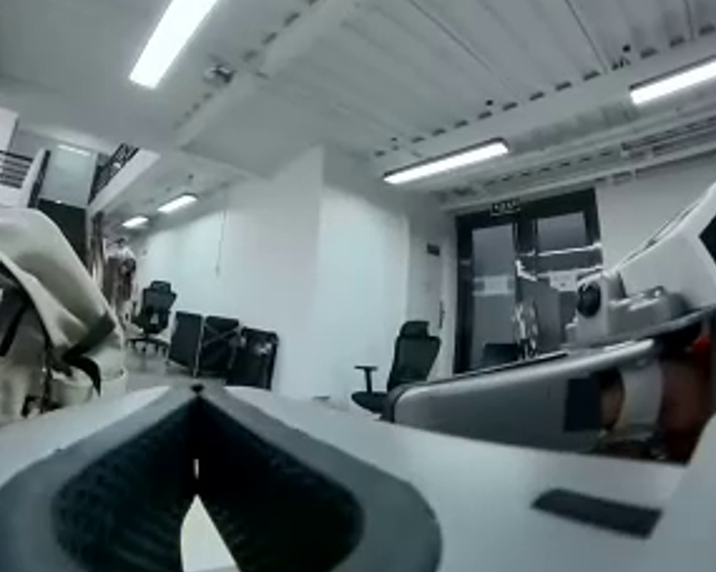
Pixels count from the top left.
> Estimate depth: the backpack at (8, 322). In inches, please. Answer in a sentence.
The distance from the camera to the backpack at (8, 322) is 13.1 in.
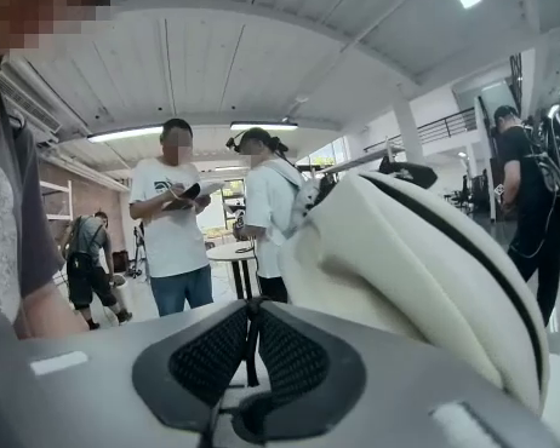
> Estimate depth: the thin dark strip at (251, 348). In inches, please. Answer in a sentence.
The distance from the camera to the thin dark strip at (251, 348) is 3.9 in.
